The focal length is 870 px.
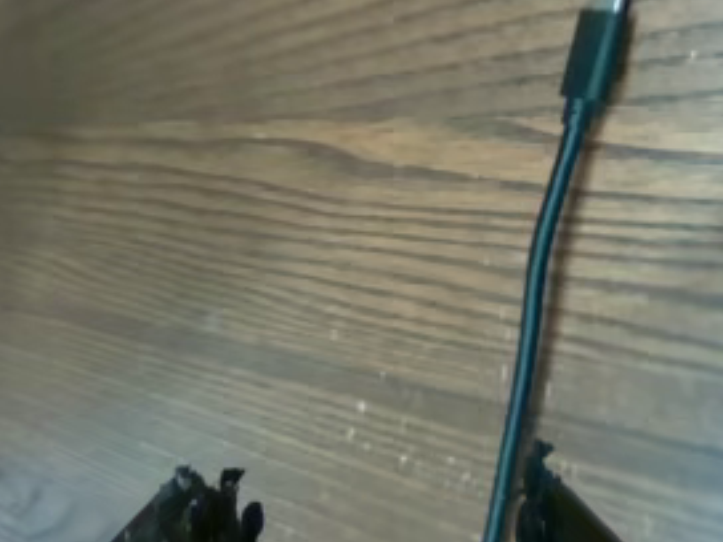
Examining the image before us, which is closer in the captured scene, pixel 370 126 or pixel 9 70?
pixel 370 126

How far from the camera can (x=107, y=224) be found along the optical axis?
1.097ft

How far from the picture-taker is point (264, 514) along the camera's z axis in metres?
0.304

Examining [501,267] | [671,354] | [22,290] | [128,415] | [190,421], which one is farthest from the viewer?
[22,290]

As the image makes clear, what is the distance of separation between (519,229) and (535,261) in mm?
11

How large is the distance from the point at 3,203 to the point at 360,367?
21.1 cm

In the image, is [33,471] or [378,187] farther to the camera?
[33,471]

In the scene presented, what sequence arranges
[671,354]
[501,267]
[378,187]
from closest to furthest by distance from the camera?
[671,354] → [501,267] → [378,187]

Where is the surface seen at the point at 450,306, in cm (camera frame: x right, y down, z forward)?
(2.4, 0.9, 23.4)

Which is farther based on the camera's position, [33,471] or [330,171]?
[33,471]

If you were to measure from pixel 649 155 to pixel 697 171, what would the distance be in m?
0.011

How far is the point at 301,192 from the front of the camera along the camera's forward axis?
0.860ft

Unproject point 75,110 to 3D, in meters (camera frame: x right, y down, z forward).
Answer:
(-0.111, -0.063, 0.334)

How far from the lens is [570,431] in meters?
0.217

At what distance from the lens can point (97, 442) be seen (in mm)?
369

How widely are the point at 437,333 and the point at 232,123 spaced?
9.7cm

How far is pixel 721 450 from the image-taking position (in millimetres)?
192

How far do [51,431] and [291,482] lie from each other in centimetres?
15.4

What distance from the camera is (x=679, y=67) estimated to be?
0.180m

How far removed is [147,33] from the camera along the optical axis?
0.972 ft

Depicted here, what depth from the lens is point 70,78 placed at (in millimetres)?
332

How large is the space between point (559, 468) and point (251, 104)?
5.55 inches

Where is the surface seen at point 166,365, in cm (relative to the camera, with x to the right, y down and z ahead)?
(-7.2, 3.5, 32.6)
